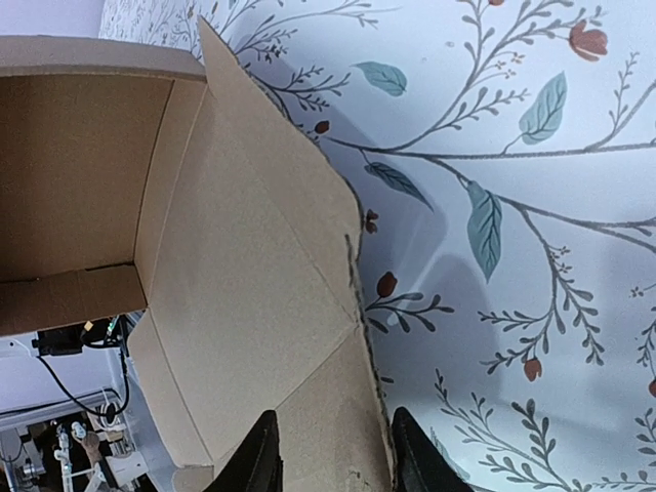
Which is closest to the camera between point [607, 97] and point [187, 334]? point [607, 97]
Estimate the camera's range to point [39, 373]. Use centimetres. approx. 54.1 cm
Next, the distance between point [187, 334] and point [514, 157]. Use centimetres. approx. 26.0 cm
Looking at this photo, what's the depth of point [303, 349] (centimetres)? approx. 15.8 cm
